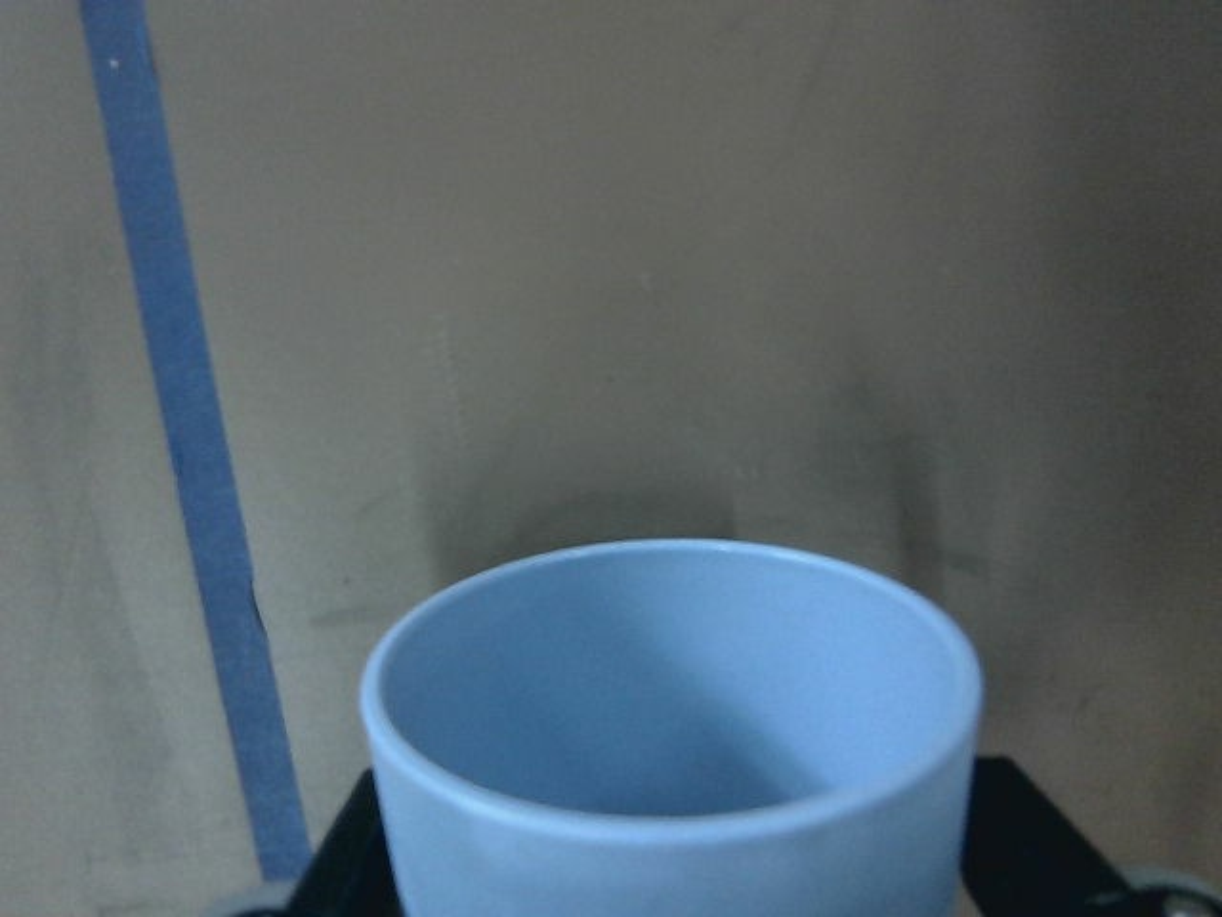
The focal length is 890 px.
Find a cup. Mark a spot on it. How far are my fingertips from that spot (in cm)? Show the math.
Where the fingertips would meet: at (680, 781), depth ≈ 16.0 cm
Cup: at (690, 726), depth ≈ 14.9 cm
Ahead = object depth - fingertip depth = 14.9 - 16.0 = -1.1 cm
Right of the fingertips ≈ 0.1 cm
Down from the fingertips ≈ -1.3 cm
Distance = sqrt(ahead^2 + right^2 + down^2) = sqrt((-1.1)^2 + 0.1^2 + (-1.3)^2) = 1.7 cm
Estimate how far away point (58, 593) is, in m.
0.16
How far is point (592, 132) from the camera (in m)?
0.15
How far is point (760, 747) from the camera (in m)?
0.15
